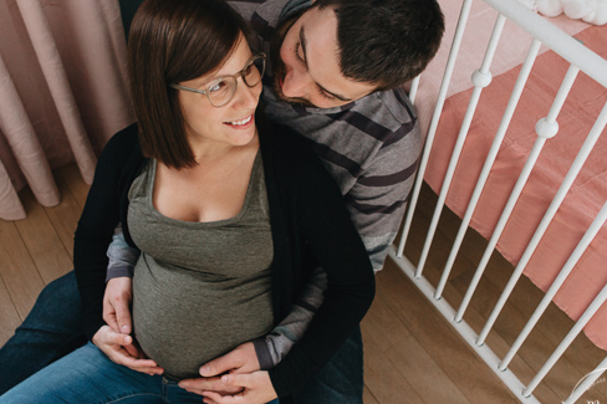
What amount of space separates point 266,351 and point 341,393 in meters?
0.22

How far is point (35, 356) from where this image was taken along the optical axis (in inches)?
51.1

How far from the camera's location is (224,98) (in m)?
0.94

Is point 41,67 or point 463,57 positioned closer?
point 463,57

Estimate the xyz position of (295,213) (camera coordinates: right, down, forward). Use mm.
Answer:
(-15, 20, 1071)

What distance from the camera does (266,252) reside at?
1072 mm

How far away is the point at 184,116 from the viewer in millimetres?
988

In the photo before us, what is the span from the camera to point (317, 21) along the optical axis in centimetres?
93

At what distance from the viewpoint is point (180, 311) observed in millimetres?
1078

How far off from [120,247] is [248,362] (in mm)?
375

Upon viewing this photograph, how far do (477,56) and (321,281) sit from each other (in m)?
0.58

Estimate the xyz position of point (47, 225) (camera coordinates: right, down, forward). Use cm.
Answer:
(-78, 7, 178)

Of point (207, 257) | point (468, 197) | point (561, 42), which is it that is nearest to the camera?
point (561, 42)

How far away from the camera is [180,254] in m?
1.07

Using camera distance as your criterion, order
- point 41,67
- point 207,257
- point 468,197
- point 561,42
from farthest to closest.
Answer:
point 41,67, point 468,197, point 207,257, point 561,42

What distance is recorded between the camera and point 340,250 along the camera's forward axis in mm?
1095

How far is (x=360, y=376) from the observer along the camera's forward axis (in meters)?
1.29

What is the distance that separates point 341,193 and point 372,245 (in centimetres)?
15

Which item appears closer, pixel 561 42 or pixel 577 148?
pixel 561 42

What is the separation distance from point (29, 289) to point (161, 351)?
0.74 meters

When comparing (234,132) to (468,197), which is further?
(468,197)

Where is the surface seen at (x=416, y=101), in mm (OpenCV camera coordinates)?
(230, -208, 1247)

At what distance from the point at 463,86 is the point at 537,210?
293 mm
